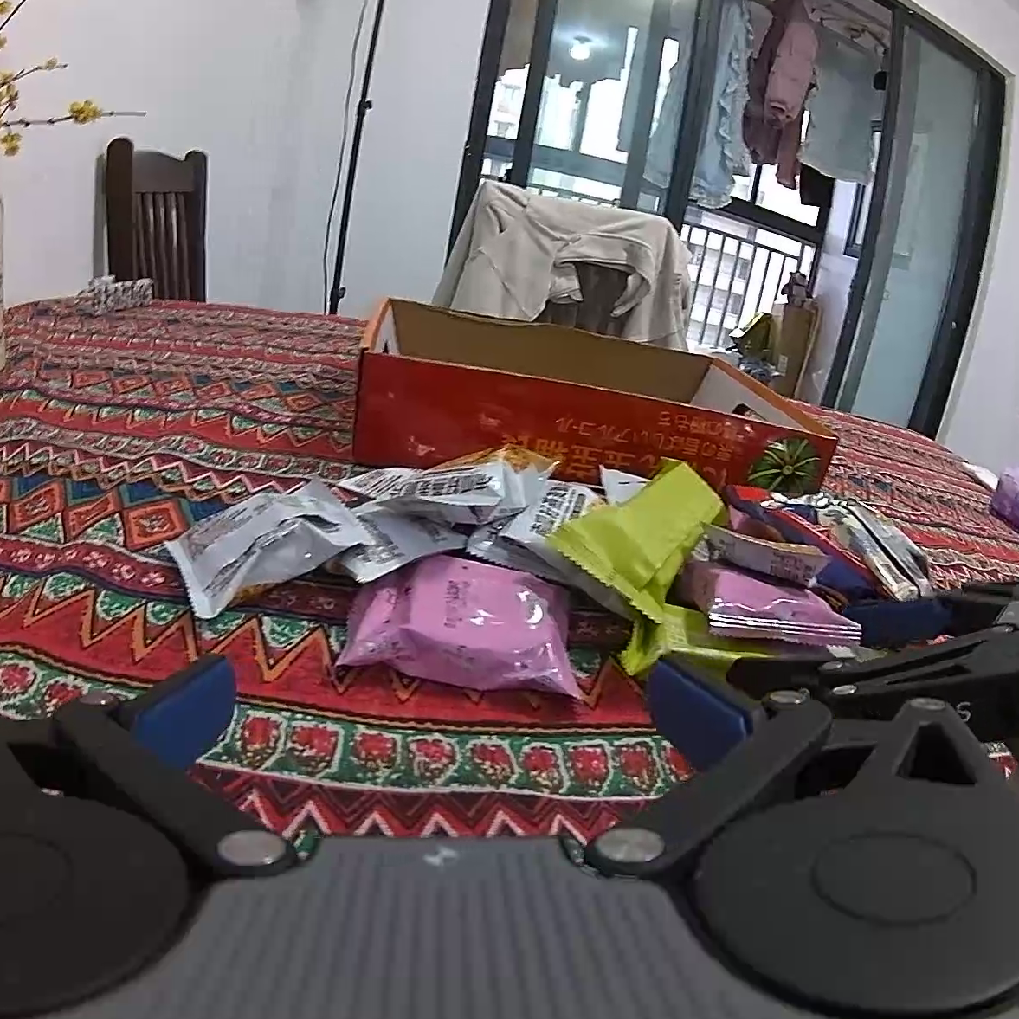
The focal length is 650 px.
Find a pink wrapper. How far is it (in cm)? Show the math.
Pixel: (450, 621)
Endpoints: (354, 603), (564, 641)
Apparent span = sqrt((564 - 354)**2 + (641 - 603)**2) = 213 px
Actual span ~ 8.2 cm
Distance = focal length * actual span / apparent span = 650 * 8.2 / 213 = 25.0 cm
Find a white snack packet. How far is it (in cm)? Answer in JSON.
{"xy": [267, 538], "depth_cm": 24.8}
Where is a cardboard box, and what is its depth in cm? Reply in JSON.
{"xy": [446, 386], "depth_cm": 37.1}
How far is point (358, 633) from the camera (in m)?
0.232
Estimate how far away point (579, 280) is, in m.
1.325
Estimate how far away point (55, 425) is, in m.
0.377
